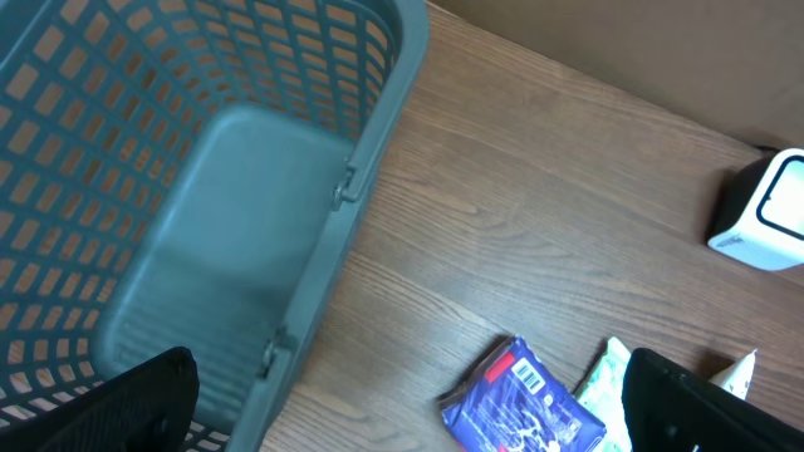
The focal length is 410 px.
> Along the gripper's pointing direction, how far is the fingertip plane from the barcode near (x=523, y=369)?
9.7 inches
> Sideways adjustment for the barcode near (x=523, y=369)?
4.9 inches right
